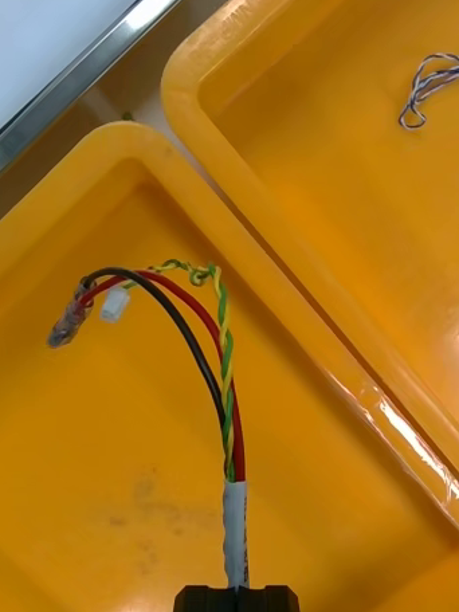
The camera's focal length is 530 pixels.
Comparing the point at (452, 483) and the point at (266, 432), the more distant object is the point at (266, 432).
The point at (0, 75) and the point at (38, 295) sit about 4.5 in from each other.
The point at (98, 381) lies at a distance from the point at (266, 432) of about 4.1 in.
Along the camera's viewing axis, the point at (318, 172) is 11.6 in out.
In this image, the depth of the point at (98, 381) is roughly 12.1 in.
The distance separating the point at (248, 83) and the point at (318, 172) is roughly 2.3 in.
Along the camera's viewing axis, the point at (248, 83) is 11.2 in out.
